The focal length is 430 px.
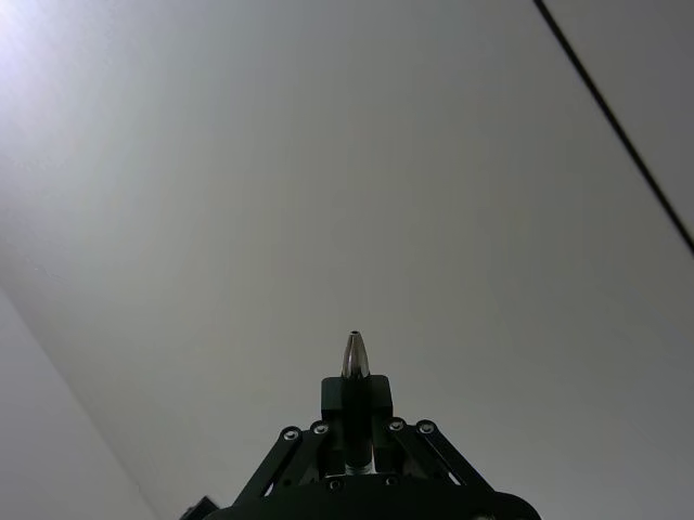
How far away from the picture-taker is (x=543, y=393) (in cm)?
34.9

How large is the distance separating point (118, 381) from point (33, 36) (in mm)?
508

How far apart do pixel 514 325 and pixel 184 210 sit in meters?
0.359

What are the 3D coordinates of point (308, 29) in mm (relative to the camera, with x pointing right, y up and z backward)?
(-29, 182, -334)

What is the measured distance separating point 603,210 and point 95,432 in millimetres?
830

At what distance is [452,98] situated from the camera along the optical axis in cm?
30.2

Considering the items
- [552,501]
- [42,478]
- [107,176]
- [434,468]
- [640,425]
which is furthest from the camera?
[42,478]

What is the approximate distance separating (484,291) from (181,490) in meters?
0.670

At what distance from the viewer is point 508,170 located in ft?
0.991

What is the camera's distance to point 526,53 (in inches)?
10.61

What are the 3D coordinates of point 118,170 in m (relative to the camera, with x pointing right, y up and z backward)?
(-0.268, 0.106, -0.502)

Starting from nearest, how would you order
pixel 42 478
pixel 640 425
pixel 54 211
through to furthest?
pixel 640 425
pixel 54 211
pixel 42 478

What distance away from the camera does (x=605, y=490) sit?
35.2 cm

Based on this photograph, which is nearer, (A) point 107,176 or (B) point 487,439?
(B) point 487,439

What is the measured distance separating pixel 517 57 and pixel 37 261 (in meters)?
0.742

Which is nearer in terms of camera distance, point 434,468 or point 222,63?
point 434,468

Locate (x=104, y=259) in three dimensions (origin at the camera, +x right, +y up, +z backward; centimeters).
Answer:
(-33.0, 0.1, -58.4)

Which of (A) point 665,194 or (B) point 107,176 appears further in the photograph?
(B) point 107,176

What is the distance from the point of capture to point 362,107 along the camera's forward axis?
337 millimetres

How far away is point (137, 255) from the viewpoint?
1.789 ft

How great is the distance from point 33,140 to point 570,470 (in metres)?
0.725

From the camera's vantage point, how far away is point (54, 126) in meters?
0.528

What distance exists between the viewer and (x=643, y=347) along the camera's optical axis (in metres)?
0.299
